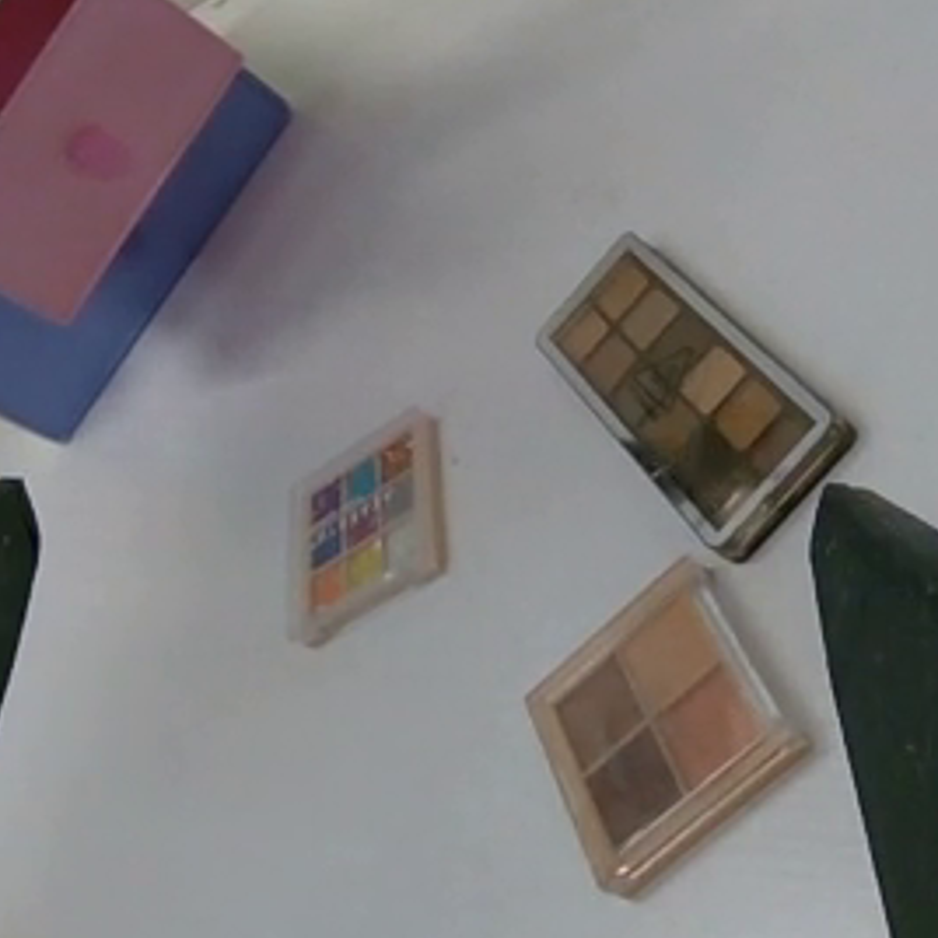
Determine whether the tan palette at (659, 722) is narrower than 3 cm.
No
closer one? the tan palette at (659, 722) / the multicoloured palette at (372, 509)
The tan palette is the nearer one.
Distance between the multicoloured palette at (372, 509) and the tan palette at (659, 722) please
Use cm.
Best guess: 17.3 cm.
